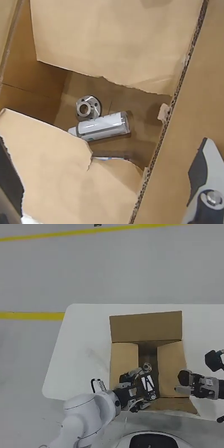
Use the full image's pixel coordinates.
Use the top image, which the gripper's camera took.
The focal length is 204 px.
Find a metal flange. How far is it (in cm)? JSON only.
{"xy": [88, 105], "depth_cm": 39.0}
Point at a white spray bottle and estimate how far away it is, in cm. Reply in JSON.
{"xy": [103, 125], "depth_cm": 35.9}
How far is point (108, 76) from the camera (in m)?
0.286
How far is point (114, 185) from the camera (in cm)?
23.7
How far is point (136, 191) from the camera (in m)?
0.231
